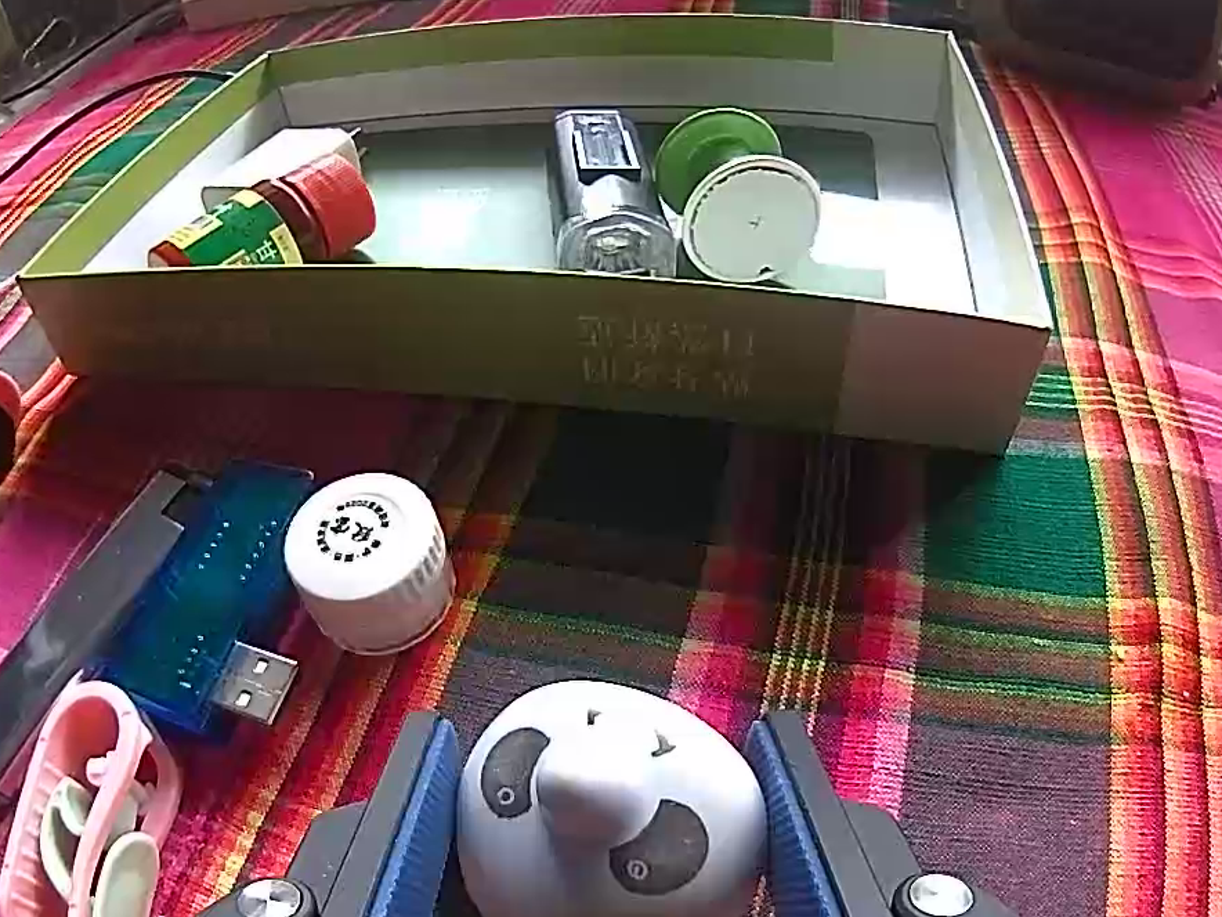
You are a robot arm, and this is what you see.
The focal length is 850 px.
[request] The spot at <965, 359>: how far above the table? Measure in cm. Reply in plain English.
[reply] It's 2.5 cm up.
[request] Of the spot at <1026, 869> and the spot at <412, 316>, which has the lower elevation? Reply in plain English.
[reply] It's the spot at <1026, 869>.
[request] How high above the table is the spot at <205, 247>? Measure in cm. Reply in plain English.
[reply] Its height is 3.2 cm.
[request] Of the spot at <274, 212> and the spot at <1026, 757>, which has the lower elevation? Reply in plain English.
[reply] The spot at <1026, 757> is lower.
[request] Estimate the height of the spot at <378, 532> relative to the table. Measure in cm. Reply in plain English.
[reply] It's 1.8 cm up.
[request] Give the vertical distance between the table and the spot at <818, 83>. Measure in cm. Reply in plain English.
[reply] Its height is 1.9 cm.
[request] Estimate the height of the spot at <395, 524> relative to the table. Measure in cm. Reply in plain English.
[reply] It's 1.8 cm up.
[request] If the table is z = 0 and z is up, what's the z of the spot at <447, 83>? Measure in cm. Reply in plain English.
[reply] Its height is 1.7 cm.
